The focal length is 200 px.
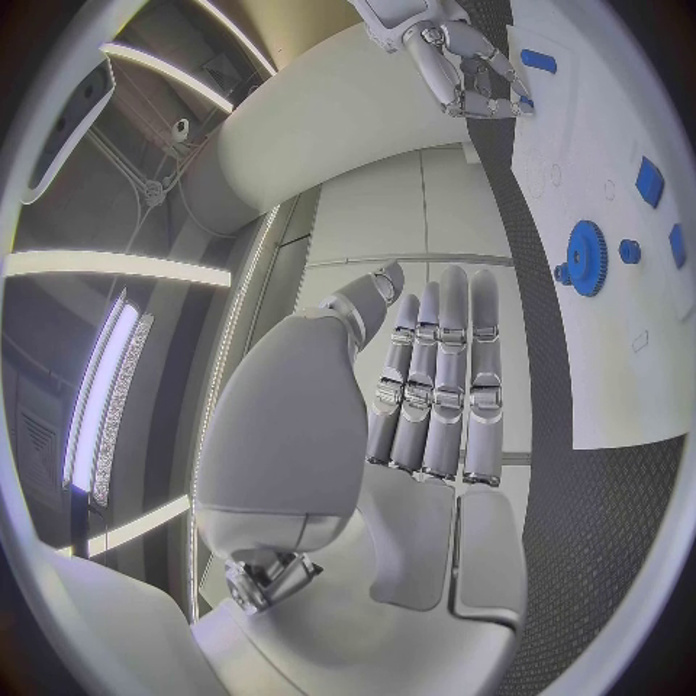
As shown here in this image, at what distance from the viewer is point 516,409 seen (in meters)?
0.72

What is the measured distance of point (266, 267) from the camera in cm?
194.3

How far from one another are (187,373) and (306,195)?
6.389 feet

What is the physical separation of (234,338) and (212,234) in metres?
0.93

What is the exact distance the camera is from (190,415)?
42.37 inches

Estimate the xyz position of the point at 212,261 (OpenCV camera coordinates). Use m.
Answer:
(-1.319, -0.670, 1.540)

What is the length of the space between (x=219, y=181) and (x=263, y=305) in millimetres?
1012

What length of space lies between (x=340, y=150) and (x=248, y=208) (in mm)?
931

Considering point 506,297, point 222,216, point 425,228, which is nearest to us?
point 506,297

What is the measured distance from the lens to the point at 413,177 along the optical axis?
1.25 metres

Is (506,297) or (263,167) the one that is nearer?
(506,297)

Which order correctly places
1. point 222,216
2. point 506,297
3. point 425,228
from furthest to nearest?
point 222,216 → point 425,228 → point 506,297

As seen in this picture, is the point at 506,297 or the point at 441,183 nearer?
the point at 506,297

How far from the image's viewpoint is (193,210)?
50.76 inches

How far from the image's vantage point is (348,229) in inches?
52.69

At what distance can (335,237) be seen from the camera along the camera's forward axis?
136.5 cm

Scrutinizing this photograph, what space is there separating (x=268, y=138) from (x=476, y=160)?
150.2 cm

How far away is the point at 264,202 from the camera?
1513 mm

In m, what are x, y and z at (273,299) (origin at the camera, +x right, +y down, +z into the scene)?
(-0.753, -0.389, 1.803)

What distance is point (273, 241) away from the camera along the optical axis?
2021mm

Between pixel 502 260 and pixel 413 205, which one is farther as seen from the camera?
pixel 413 205

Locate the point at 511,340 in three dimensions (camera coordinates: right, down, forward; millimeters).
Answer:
(809, -39, 809)

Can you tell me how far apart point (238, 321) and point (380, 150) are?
1624mm
